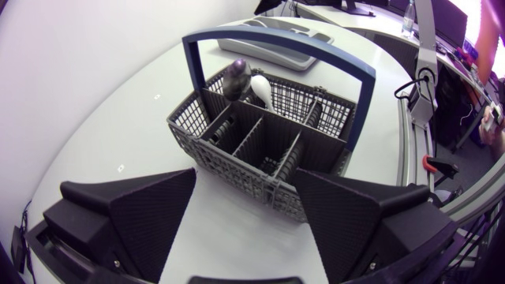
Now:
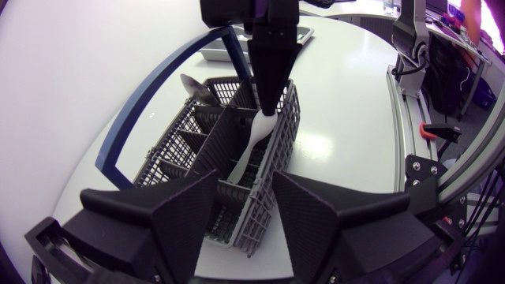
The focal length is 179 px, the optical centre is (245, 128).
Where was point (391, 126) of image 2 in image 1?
[397, 151]
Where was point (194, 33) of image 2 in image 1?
[210, 19]
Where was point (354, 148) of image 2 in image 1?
[361, 167]
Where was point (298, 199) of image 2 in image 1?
on the gripper
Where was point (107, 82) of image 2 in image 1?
[114, 54]
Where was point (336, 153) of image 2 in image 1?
hidden
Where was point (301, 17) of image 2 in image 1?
[322, 24]
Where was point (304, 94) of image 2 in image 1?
hidden
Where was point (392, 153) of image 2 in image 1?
[394, 177]
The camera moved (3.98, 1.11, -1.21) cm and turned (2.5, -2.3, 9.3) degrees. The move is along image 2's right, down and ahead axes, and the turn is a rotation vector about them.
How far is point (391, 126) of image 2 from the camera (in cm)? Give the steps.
In image 1: (397, 151)
Lens distortion: too large to triangulate
Depth by eye ≈ 26.6 cm
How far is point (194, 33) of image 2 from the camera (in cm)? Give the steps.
In image 1: (210, 19)
Lens distortion: too large to triangulate
Depth by eye ≈ 88.6 cm
